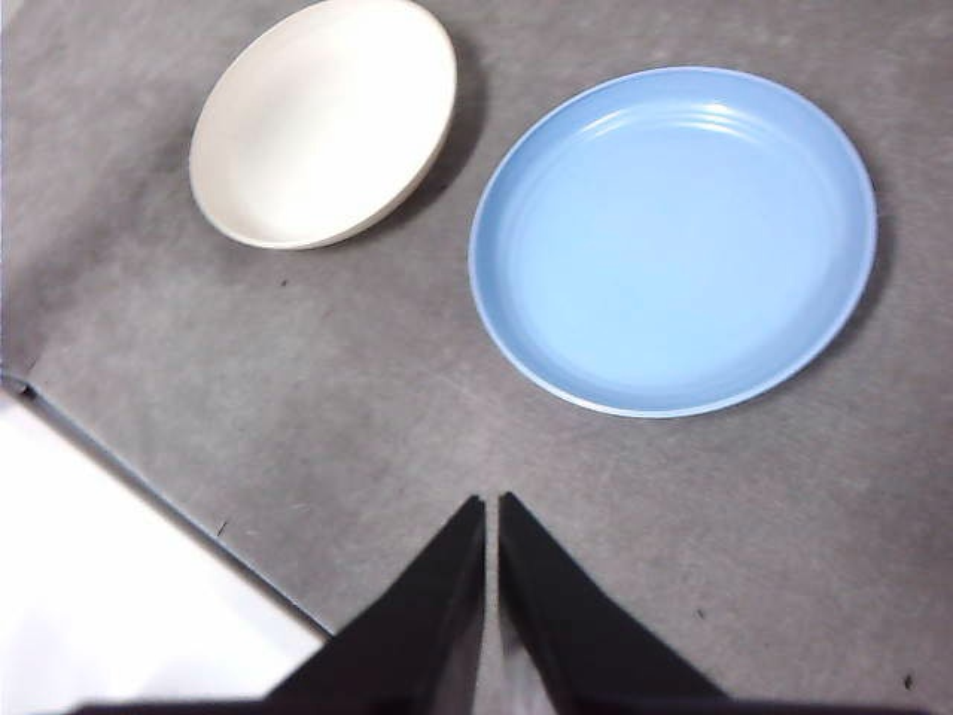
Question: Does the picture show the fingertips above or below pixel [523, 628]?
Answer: above

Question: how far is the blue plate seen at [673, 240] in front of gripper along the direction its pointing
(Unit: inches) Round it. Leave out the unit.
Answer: 10

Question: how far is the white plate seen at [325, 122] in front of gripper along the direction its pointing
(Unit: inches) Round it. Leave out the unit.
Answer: 16

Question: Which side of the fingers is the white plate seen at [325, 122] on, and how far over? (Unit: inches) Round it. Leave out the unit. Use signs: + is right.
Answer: -4

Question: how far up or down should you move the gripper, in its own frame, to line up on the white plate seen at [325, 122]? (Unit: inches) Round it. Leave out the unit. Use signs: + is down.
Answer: -2

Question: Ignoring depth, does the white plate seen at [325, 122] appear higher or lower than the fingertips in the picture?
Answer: higher

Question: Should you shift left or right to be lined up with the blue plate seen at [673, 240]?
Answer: right

